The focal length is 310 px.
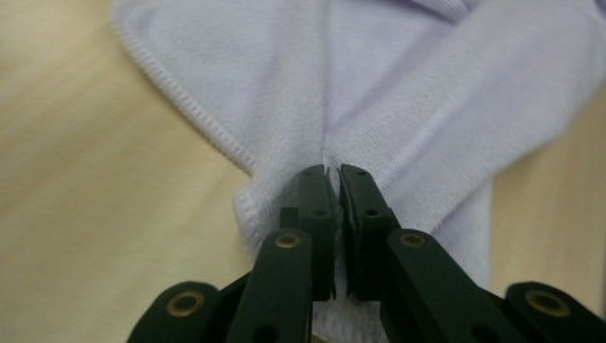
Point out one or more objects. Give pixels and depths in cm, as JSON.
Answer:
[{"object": "cloth", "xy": [400, 93], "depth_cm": 16.3}]

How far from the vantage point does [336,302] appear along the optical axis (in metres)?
0.092

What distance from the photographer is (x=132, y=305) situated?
114 millimetres

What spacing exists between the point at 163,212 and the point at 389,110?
0.115 m

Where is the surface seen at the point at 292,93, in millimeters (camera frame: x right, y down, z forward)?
(-5, -34, 135)

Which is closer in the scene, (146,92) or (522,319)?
(522,319)

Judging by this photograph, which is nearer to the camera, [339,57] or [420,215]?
[420,215]

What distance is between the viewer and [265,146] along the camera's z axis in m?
0.117

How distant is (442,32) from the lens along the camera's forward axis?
0.207 m

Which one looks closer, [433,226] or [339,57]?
[433,226]

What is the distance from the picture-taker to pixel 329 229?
0.077m

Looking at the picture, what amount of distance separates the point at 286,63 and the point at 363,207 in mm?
97

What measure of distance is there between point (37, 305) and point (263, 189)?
89mm

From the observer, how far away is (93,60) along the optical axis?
0.154 metres

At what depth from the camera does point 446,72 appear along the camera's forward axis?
0.174 m

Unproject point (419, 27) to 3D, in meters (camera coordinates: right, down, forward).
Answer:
(0.077, -0.096, 0.205)

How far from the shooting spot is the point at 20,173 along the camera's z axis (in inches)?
4.91

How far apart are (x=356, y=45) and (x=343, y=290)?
5.60 inches
